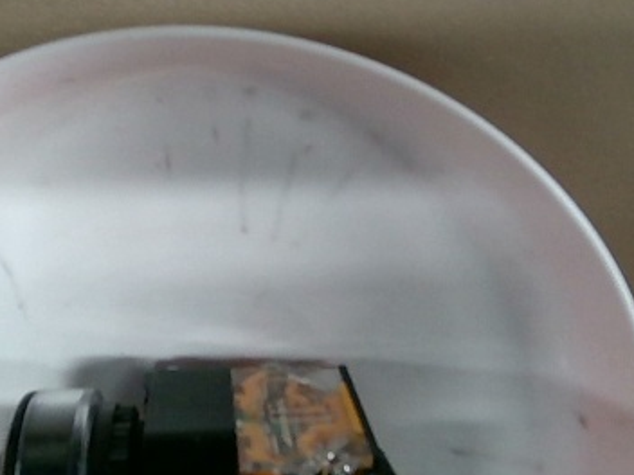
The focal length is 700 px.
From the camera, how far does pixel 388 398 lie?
6.19 inches

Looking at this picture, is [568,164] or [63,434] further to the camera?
[568,164]

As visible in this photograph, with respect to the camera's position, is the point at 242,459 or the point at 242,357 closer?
the point at 242,459

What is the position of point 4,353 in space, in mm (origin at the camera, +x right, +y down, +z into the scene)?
(-70, 26, 150)

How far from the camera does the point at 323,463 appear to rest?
0.124 meters

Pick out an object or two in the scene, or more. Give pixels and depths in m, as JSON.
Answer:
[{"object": "orange switch", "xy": [208, 470], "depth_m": 0.121}]

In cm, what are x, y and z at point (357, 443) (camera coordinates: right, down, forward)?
(0.7, 3.8, 13.1)

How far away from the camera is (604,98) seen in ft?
0.462

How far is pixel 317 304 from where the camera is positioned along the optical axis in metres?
0.150

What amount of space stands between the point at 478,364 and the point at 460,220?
0.034 m

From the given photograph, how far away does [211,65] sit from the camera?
129 millimetres

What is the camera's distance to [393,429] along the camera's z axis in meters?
0.159

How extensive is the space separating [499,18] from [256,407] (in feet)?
0.288

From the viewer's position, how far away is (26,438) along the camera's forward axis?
0.395 ft

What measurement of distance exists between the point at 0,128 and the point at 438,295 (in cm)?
9.5

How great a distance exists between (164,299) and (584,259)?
84 millimetres

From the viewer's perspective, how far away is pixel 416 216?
0.467 feet

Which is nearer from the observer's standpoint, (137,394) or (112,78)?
(112,78)
